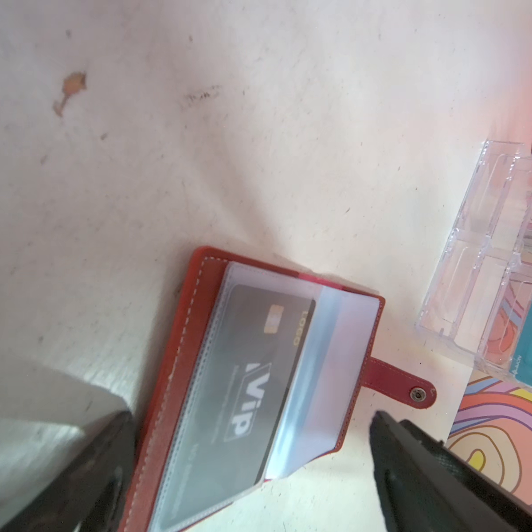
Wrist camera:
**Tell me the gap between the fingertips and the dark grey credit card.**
approximately 1.3 inches

